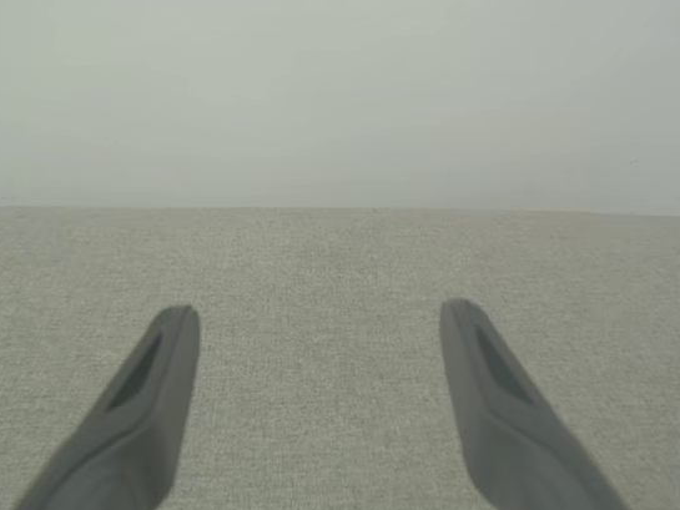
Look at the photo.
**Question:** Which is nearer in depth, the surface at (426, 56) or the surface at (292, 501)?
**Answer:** surface at (292, 501)

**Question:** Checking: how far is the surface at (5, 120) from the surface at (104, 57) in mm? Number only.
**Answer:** 132

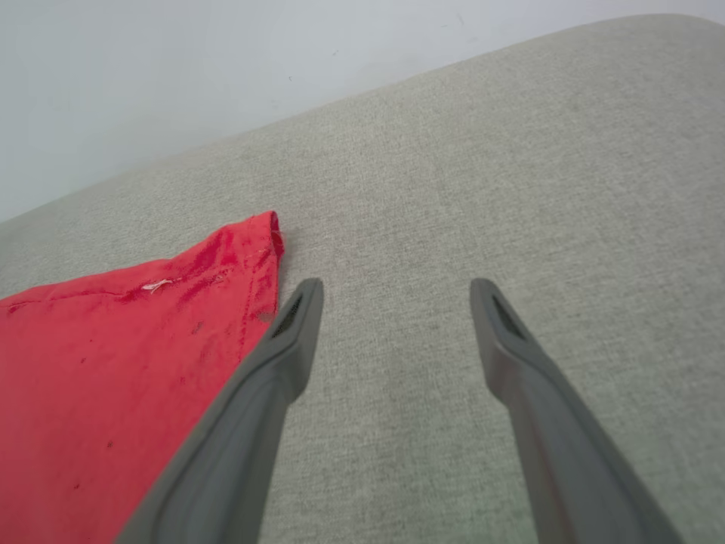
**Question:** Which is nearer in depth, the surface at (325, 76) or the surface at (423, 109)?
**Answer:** surface at (423, 109)

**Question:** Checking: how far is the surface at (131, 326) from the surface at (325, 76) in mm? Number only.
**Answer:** 422

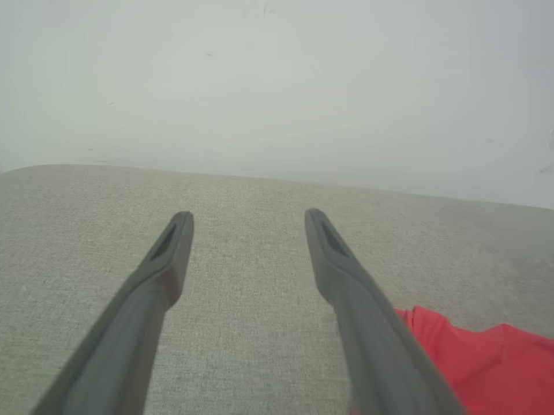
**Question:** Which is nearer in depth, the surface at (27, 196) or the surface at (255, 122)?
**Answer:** surface at (27, 196)

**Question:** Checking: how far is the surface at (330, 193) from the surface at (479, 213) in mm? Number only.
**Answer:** 248

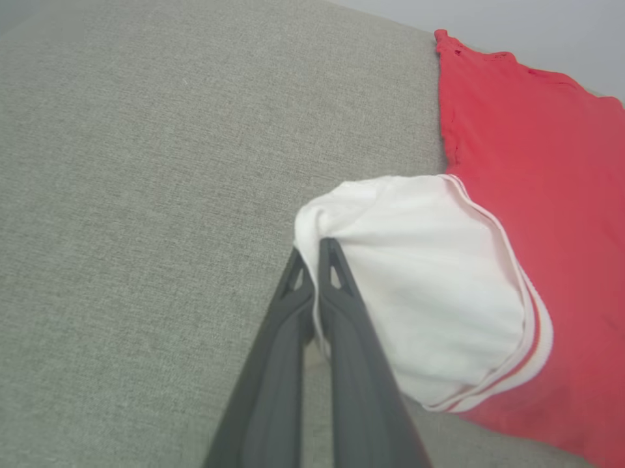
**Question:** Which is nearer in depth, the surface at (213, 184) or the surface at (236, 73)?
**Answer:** surface at (213, 184)

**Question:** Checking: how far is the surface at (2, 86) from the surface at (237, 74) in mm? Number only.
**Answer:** 175

